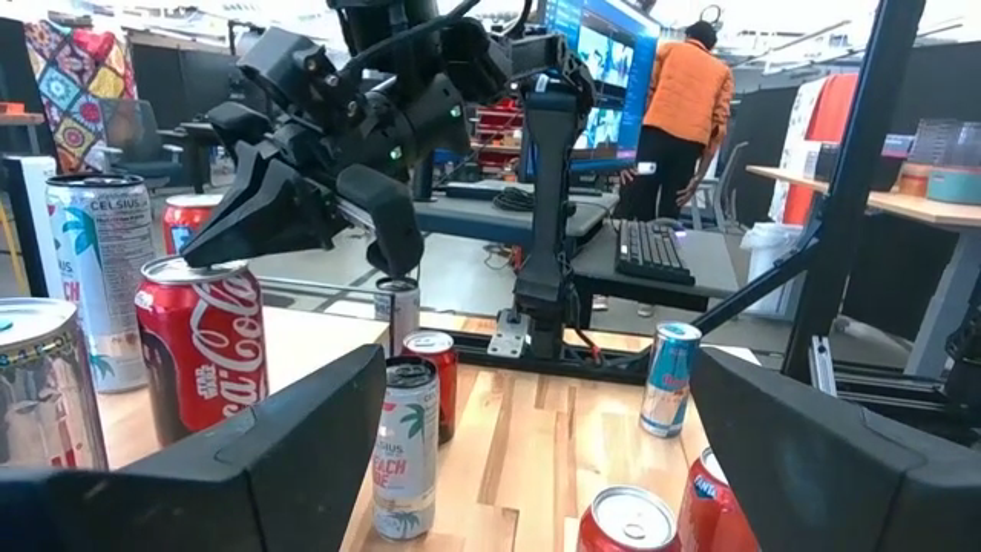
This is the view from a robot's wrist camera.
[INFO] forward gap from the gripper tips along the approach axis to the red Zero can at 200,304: 137 millimetres
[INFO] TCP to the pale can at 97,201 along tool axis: 228 millimetres
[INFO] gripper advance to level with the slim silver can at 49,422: 51 millimetres
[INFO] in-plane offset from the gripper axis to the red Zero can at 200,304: 162 millimetres left, 43 millimetres down
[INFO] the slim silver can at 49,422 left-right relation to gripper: left
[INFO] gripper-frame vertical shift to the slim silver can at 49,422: 52 millimetres down
